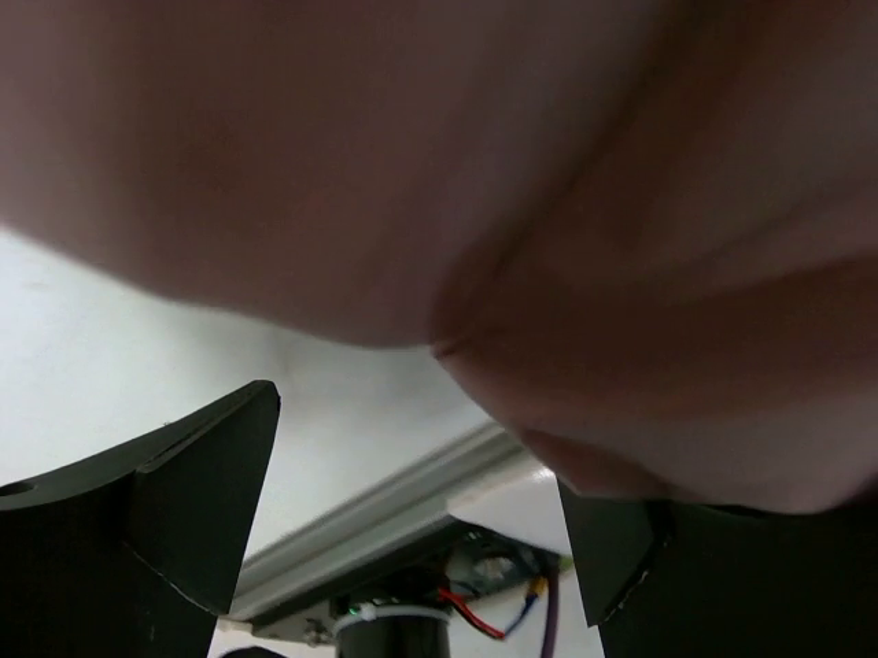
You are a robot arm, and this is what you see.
- Lateral shift needed to align the end effector with the blurred trousers at (549, 204)? Measure in m. No need to be exact.
- right: 0.03 m
